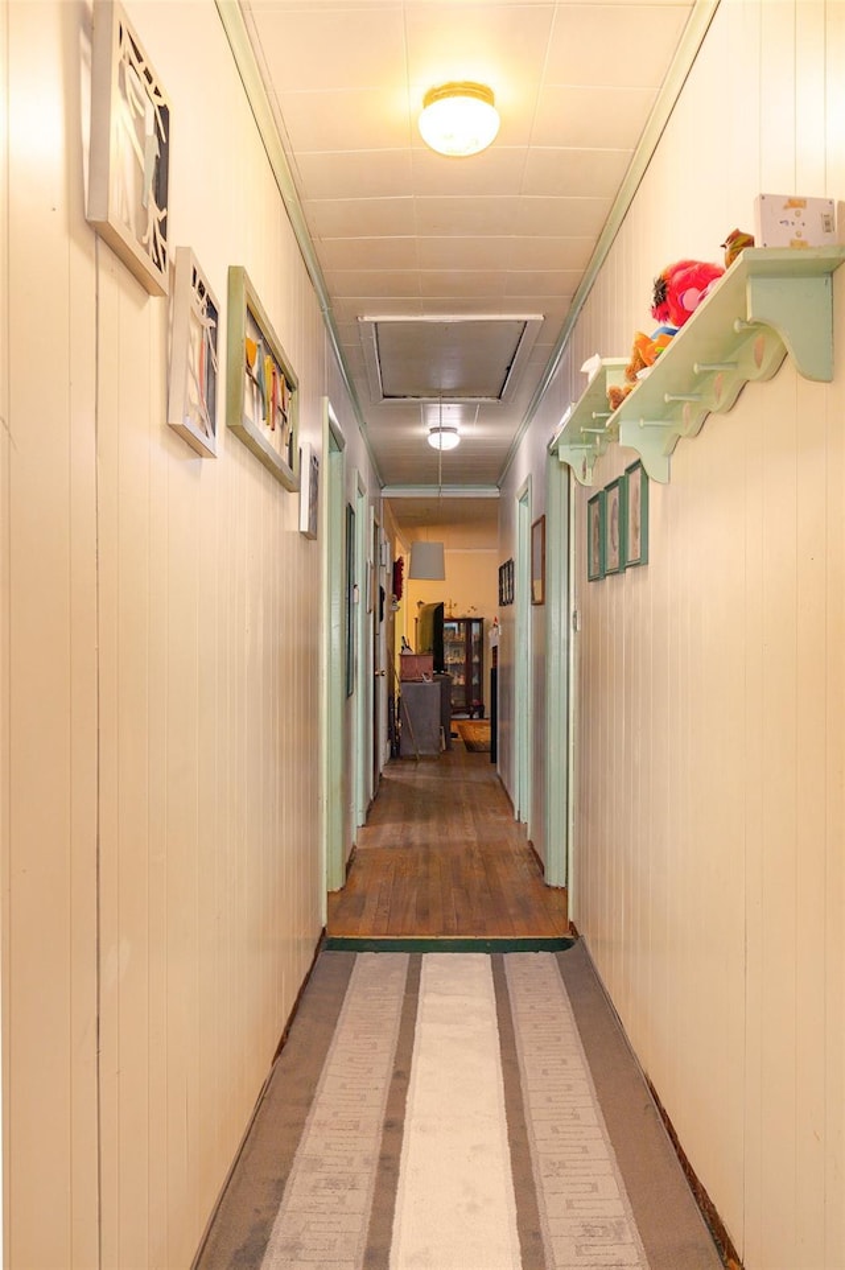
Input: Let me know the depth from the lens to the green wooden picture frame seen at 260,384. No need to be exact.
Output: The camera sees the green wooden picture frame seen at 260,384 at a depth of 2.7 m.
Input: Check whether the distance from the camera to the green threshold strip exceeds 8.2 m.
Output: No
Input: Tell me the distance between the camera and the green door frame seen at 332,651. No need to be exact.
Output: Seen from the camera, the green door frame seen at 332,651 lies at a depth of 4.6 m.
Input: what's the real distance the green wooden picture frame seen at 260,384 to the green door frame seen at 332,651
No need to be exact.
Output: The straight-line distance between the green wooden picture frame seen at 260,384 and the green door frame seen at 332,651 is 2.0 m.
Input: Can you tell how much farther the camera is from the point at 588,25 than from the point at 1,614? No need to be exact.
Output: The camera's distance to the point at 588,25 is greater than its distance to the point at 1,614 by 1.0 m.
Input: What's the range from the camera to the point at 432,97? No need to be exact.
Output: The distance from the camera to the point at 432,97 is 2.8 m.
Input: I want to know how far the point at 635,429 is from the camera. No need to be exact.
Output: The point at 635,429 appears at a camera distance of 2.8 m.
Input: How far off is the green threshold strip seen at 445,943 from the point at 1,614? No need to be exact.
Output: The point at 1,614 and the green threshold strip seen at 445,943 sit about 2.8 m from each other.
